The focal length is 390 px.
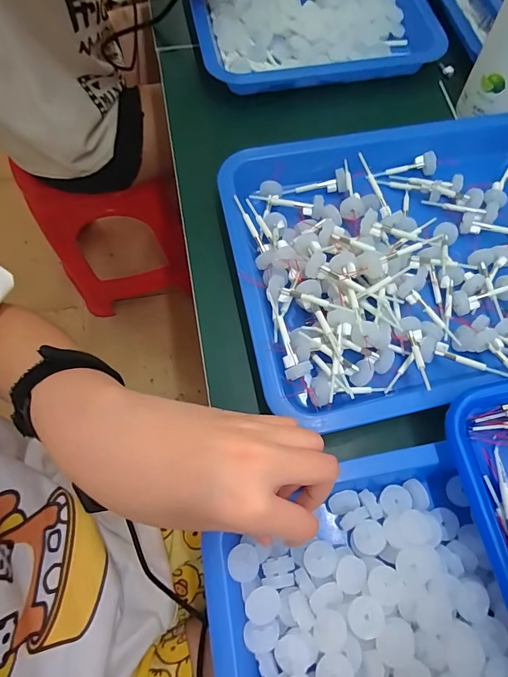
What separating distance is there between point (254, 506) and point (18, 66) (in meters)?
0.622

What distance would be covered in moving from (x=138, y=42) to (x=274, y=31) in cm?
29.5

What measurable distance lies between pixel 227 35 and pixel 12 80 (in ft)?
0.962

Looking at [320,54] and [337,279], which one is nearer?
[337,279]

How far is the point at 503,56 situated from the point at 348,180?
0.582ft

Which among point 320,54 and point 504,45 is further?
point 320,54

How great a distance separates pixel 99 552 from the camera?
37.8 cm

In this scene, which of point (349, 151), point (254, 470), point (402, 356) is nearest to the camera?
point (254, 470)

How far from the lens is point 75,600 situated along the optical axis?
13.88 inches

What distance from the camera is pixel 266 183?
367 mm

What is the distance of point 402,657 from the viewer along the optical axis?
21.0 centimetres

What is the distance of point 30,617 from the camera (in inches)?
12.63

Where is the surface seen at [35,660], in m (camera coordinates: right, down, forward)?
(-0.165, 0.250, 0.316)

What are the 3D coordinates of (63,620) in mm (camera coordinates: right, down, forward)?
(-155, 238, 341)

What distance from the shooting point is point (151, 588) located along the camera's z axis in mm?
408

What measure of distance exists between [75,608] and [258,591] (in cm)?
21.0

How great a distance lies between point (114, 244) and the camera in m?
1.284

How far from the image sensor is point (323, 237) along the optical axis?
0.329 meters

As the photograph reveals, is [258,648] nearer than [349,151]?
Yes

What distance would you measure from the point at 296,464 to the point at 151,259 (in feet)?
4.008

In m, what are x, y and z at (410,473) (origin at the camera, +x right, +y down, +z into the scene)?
(0.113, 0.096, 0.264)

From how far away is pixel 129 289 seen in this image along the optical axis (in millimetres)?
1103

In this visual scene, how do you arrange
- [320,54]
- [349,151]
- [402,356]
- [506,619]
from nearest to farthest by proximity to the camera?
[506,619]
[402,356]
[349,151]
[320,54]
